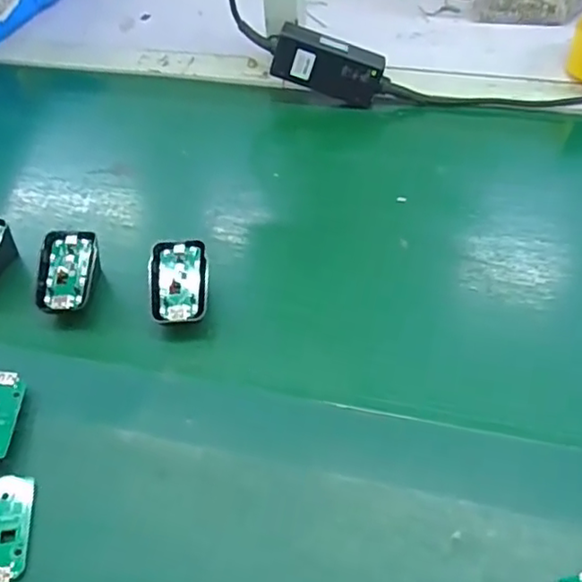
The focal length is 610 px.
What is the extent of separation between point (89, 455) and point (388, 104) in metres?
0.499

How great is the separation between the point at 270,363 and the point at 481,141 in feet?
1.191

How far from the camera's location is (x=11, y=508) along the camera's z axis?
37.9cm

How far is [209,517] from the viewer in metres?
0.366

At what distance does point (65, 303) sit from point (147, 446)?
138 millimetres

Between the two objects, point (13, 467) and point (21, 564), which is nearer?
point (21, 564)

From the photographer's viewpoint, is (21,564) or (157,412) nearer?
(21,564)

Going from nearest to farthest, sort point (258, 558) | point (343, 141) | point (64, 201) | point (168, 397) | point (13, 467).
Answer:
point (258, 558)
point (13, 467)
point (168, 397)
point (64, 201)
point (343, 141)

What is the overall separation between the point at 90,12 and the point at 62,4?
61 mm

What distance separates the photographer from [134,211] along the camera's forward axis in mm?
581

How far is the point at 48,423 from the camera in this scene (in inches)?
16.69

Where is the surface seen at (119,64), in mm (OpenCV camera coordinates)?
(-212, -280, 761)

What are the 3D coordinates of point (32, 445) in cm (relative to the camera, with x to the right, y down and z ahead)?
(-17.3, 10.3, 41.1)

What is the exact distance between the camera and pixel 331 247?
750 mm

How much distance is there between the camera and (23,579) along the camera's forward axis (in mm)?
357

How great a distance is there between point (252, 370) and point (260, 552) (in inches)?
16.41

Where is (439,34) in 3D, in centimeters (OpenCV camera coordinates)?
(19.0, -32.9, 78.7)

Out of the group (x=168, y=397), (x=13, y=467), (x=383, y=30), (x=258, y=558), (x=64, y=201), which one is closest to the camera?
(x=258, y=558)

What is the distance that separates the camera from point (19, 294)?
523 mm

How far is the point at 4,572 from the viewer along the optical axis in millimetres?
356

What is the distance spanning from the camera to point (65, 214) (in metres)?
0.578

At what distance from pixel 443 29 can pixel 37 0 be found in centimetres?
56.2

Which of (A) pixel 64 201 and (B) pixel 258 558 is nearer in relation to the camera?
(B) pixel 258 558
